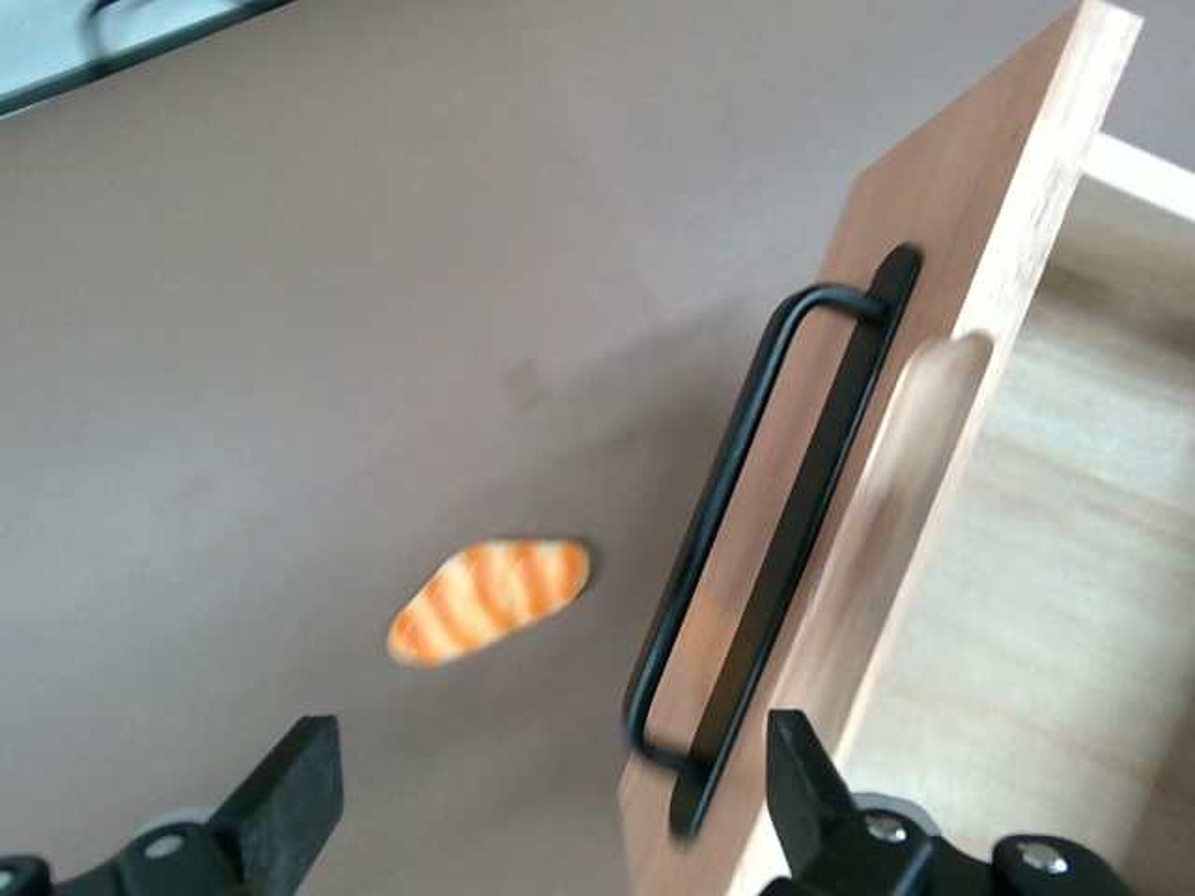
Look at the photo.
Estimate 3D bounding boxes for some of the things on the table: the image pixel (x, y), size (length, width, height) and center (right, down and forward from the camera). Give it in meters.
1. orange striped bread: [490, 590]; [0.135, 0.058, 0.032]; [-0.072, 0.092, 0.463] m

